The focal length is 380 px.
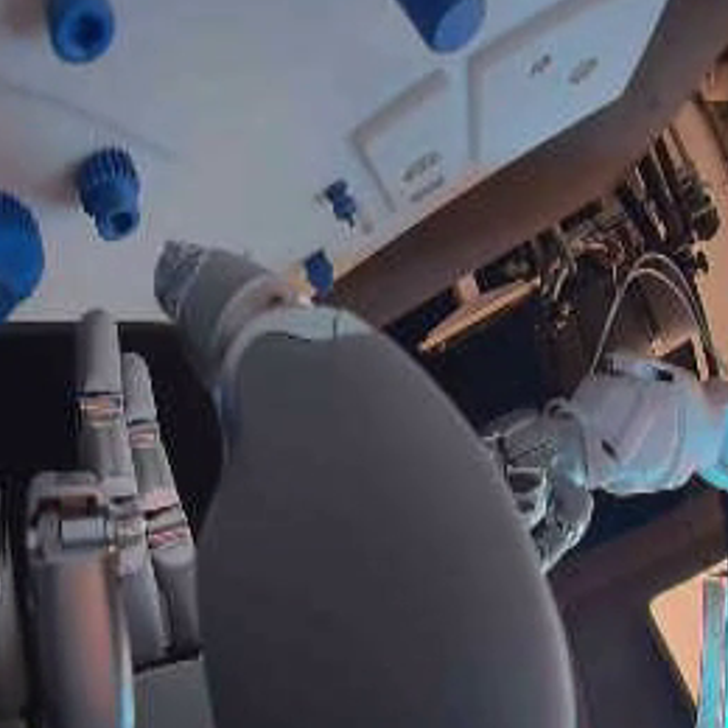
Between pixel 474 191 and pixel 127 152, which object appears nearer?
pixel 127 152

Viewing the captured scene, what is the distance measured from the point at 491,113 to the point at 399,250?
0.589 feet

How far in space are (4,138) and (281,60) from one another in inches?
3.62

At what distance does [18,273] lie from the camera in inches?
3.81

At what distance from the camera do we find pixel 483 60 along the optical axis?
172 millimetres

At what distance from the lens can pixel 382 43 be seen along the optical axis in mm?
134

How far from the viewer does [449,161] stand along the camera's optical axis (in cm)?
24.8

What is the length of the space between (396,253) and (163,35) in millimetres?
318

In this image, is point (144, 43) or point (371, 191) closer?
point (144, 43)

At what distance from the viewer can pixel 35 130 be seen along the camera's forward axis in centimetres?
7.7

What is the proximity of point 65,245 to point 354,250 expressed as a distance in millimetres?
231

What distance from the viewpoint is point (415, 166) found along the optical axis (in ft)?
0.75

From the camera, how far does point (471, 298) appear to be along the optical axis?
1607 millimetres

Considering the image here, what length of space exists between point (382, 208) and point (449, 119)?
0.09 metres

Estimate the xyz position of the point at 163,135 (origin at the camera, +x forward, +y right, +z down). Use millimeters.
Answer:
(114, -65, -68)

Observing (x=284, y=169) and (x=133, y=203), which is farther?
(x=284, y=169)

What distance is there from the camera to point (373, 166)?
0.677 ft

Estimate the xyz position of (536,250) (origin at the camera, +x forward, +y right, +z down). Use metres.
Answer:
(1.542, 0.725, -0.379)

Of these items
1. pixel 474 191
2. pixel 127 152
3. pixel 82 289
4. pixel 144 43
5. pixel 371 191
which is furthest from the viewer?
pixel 474 191

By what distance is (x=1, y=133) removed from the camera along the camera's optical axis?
6.8cm

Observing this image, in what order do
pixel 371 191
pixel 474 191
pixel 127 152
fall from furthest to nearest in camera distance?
pixel 474 191, pixel 371 191, pixel 127 152

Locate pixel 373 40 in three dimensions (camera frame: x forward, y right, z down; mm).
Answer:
(130, 11, -97)

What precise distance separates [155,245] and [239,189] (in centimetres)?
4.8
